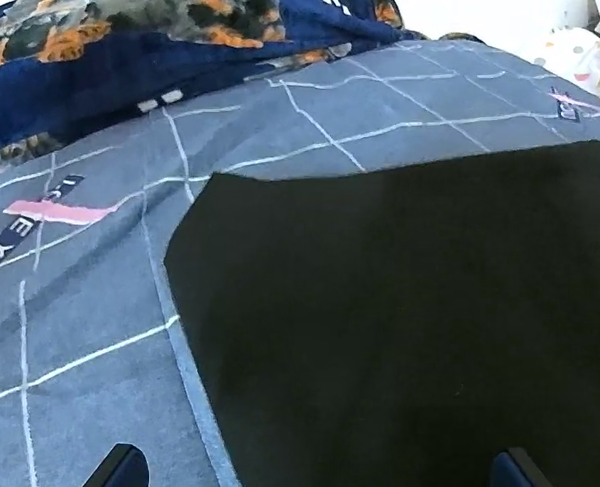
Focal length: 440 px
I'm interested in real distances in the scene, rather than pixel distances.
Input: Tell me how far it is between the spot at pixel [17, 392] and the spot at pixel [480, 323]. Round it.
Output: distance from the spot at pixel [17, 392] to the spot at pixel [480, 323] is roughly 24 cm
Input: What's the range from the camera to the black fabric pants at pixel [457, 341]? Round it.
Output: The camera sees the black fabric pants at pixel [457, 341] at a depth of 18 cm.
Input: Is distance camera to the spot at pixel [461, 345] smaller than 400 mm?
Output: Yes
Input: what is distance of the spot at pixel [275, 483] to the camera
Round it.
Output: The spot at pixel [275, 483] lies at roughly 15 cm from the camera.
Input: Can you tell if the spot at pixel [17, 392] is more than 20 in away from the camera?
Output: No
